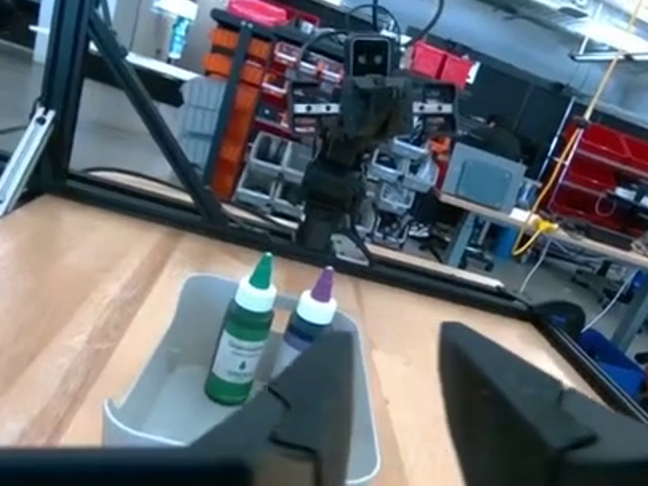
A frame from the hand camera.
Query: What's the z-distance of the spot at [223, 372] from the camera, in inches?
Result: 15.0 in.
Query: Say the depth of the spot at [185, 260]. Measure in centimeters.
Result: 62.4 cm.
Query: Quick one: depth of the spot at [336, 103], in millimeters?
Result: 548 mm.
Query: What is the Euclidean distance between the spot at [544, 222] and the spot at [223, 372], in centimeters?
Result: 231.1 cm.
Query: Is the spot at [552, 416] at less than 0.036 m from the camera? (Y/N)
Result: N.
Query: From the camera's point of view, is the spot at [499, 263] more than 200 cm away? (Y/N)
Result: Y.
